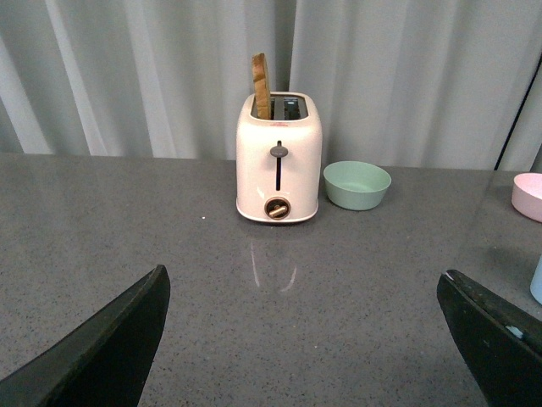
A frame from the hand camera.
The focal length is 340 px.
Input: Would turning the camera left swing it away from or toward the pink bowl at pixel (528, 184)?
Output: away from
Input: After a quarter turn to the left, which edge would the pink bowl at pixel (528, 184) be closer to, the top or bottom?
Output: top
